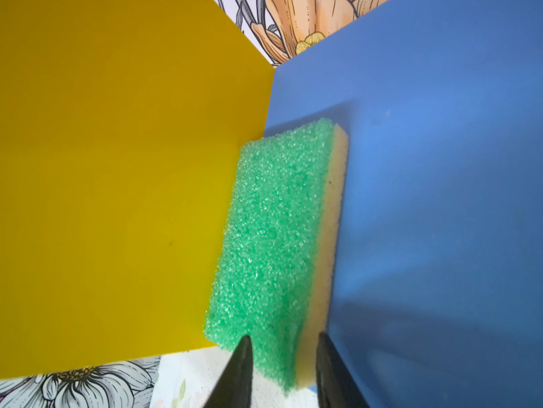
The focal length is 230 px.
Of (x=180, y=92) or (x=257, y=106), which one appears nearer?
(x=180, y=92)

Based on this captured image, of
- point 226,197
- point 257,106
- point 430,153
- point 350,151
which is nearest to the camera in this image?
point 430,153

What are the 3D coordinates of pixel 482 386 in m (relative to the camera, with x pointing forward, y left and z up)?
(0.063, -0.064, -0.052)

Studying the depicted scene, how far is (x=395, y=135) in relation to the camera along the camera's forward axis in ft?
0.348

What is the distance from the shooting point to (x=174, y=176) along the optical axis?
12.8 cm

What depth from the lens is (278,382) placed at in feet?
0.300

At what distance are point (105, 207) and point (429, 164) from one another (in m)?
0.140

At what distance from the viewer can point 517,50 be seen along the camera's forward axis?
0.084 meters

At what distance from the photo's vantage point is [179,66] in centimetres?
13.4

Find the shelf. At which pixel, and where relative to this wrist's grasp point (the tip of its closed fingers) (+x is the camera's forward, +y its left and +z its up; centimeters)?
(457, 176), offset (-0.8, -6.7, 6.5)

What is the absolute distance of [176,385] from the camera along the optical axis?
1.312ft

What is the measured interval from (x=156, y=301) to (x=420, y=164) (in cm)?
13.8

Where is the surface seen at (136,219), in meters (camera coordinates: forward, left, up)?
(0.113, 0.065, -0.007)

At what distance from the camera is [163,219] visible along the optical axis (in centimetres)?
12.2

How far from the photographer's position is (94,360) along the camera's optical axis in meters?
0.098

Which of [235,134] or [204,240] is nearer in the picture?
[204,240]

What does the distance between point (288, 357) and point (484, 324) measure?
0.069m
